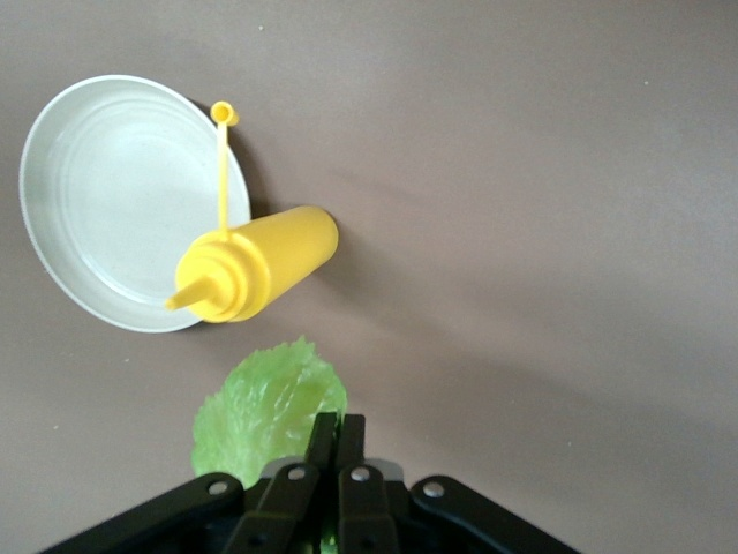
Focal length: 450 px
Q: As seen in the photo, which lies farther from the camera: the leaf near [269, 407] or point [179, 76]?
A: point [179, 76]
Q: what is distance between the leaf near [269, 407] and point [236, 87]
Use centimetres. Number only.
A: 26
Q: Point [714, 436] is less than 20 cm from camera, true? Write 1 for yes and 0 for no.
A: 0
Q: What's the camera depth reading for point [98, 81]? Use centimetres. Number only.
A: 32
